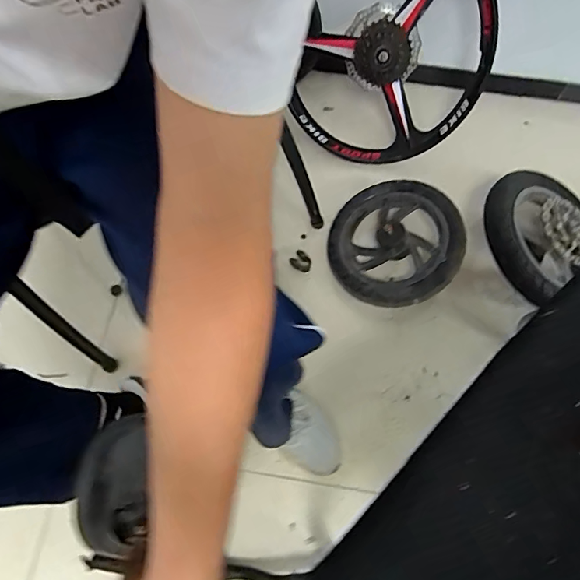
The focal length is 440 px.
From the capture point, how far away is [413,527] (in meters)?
0.319

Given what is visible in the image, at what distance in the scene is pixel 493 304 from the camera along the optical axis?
3.078ft

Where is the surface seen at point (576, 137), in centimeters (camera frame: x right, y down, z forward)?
(63.6, -33.7, 96.0)

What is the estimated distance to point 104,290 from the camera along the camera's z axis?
34.76 inches

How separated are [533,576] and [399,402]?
0.488 meters

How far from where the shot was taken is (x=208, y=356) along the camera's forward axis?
0.258 m

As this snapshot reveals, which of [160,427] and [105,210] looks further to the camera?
[105,210]

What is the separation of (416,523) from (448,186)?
873mm

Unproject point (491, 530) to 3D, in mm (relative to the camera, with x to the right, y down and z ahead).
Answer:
(159, 190, 325)

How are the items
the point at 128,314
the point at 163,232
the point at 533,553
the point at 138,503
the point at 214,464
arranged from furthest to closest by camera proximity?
the point at 128,314 → the point at 138,503 → the point at 533,553 → the point at 163,232 → the point at 214,464

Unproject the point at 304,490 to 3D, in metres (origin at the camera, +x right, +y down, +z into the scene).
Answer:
(0.026, 0.360, 0.756)

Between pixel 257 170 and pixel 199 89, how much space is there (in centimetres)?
5.5

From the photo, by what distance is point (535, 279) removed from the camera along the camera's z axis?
0.736 m

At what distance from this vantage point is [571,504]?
1.079 ft

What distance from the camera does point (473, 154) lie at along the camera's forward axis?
3.403 feet

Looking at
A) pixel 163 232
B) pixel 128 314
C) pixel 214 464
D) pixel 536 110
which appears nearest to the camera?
pixel 214 464

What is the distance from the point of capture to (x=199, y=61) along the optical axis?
0.673ft

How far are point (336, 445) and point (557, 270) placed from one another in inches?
20.74

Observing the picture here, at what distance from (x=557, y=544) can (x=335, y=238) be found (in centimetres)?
62.9

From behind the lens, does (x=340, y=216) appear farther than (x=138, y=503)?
Yes

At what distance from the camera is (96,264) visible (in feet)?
2.919

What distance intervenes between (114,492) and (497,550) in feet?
1.144
